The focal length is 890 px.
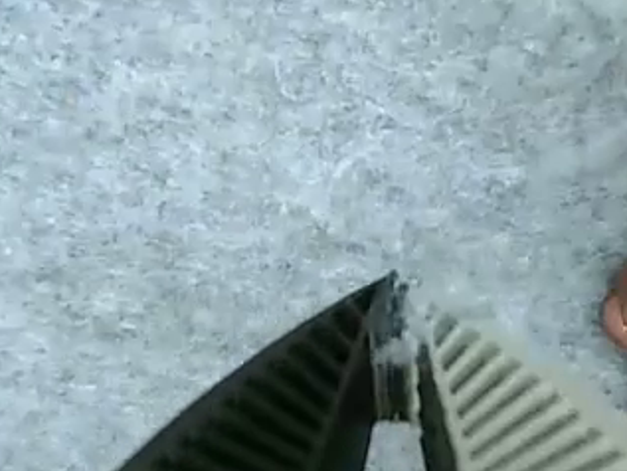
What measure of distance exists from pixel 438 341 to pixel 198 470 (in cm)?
3.5

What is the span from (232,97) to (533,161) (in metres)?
0.05

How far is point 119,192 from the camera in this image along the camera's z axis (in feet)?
0.55

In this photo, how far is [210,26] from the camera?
14.7 centimetres

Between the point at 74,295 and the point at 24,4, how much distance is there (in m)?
0.06

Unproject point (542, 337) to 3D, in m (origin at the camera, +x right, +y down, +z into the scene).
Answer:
(0.044, 0.020, 0.170)

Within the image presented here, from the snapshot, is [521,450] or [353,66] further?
[353,66]

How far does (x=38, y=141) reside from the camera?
165 mm

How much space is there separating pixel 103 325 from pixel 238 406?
0.277 feet

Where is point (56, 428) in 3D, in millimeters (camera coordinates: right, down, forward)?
(-54, 41, 203)

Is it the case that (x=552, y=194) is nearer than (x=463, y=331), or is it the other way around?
(x=463, y=331)

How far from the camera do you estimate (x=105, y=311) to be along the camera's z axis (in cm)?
18.3

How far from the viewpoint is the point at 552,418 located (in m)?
0.10

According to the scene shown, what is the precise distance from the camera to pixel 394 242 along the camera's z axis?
0.536 feet

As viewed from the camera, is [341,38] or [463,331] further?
[341,38]

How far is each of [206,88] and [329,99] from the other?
2.1cm

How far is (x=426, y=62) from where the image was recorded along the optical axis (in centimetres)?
14.4

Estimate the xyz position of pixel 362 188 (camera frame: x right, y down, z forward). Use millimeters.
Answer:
(9, -8, 159)

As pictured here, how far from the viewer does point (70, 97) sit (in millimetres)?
159

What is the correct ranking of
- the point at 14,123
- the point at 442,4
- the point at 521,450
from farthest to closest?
1. the point at 14,123
2. the point at 442,4
3. the point at 521,450

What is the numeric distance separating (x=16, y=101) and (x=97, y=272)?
0.04 metres

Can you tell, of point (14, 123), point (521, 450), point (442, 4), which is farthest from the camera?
point (14, 123)

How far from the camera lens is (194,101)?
0.15 m
